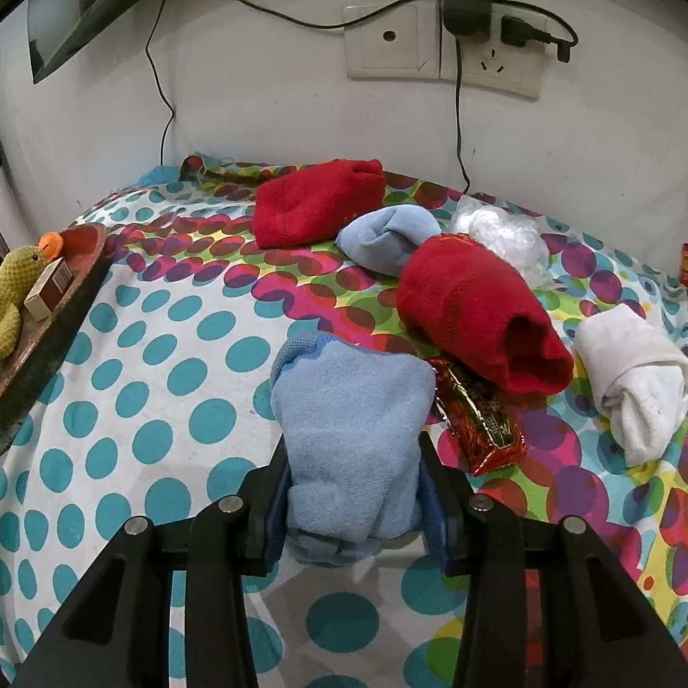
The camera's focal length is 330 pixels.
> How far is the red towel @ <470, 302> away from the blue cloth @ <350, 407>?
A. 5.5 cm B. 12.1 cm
A. 5.5 cm
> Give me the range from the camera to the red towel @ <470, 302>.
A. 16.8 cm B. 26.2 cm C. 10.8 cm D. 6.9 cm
C. 10.8 cm
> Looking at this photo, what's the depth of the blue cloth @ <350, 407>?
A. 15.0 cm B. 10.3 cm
B. 10.3 cm
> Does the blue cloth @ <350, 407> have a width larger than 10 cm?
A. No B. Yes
A. No
